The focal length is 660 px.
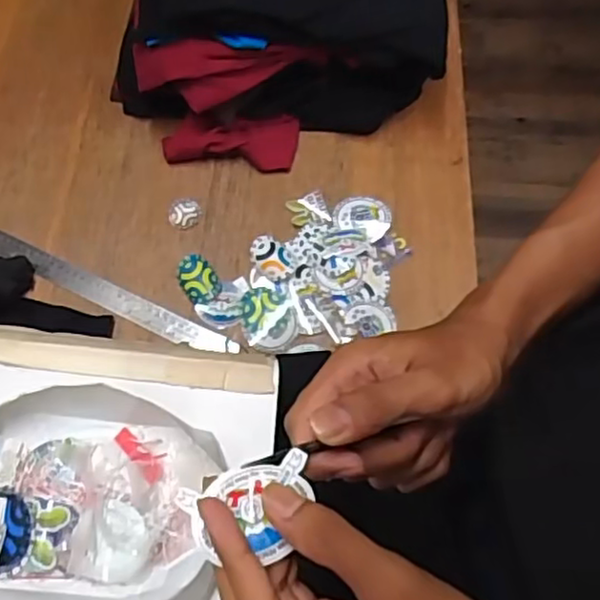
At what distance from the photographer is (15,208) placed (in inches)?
30.03

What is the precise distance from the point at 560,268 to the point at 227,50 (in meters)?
0.44

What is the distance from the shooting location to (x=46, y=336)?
55.5 cm

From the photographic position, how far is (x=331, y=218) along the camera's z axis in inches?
29.96

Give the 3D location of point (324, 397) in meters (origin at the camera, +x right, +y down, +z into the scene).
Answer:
(0.011, 0.047, 0.347)

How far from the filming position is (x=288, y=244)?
2.456 feet

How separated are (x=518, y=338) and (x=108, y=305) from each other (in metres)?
0.47

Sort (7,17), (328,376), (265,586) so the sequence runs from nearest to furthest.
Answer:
(265,586) < (328,376) < (7,17)

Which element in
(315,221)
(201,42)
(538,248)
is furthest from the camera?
(315,221)

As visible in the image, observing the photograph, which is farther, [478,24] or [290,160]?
[478,24]

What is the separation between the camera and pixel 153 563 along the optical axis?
485mm

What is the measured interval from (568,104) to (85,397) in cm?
160.0

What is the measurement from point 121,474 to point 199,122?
0.43 meters

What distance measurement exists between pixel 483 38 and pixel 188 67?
1301mm

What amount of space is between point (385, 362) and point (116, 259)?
0.47 m

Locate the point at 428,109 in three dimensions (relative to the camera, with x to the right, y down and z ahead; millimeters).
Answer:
(157, -236, 811)

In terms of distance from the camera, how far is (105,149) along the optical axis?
78.0 cm

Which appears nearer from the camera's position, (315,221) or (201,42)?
(201,42)

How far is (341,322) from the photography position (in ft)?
2.37

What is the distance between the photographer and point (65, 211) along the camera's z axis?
75.7cm

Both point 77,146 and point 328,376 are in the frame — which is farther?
point 77,146

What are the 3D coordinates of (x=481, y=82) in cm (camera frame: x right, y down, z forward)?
(46.7, -57.0, 172.4)

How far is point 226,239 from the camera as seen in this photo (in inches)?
29.45
